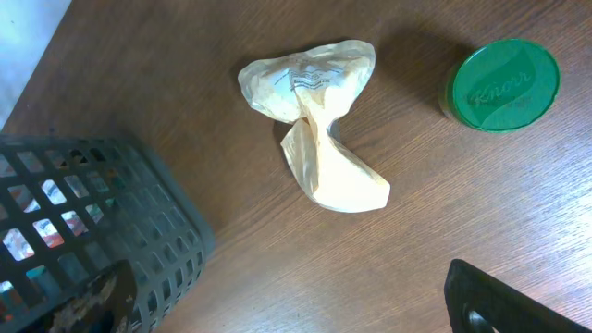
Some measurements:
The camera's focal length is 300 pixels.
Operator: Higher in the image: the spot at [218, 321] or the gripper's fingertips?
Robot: the gripper's fingertips
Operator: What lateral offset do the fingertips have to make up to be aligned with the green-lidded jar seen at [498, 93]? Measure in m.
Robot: right 0.148 m
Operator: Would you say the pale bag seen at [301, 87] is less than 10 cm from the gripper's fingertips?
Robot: no
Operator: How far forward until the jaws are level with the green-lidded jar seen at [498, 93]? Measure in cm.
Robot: about 14.7 cm
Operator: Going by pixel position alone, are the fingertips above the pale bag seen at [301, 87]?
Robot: no
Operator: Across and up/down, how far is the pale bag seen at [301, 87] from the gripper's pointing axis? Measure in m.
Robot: right 0.006 m, then up 0.023 m
